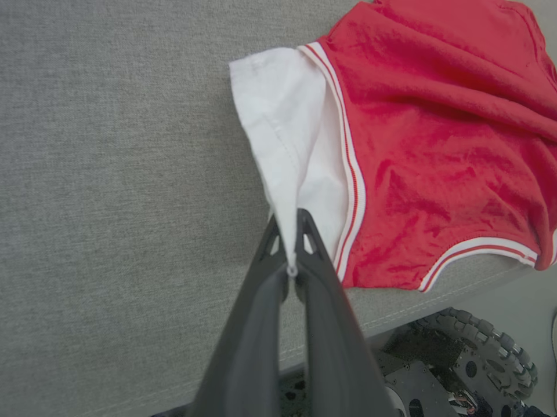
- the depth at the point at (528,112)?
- 229 mm
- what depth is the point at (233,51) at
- 177 mm
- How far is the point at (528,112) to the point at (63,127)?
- 337 mm
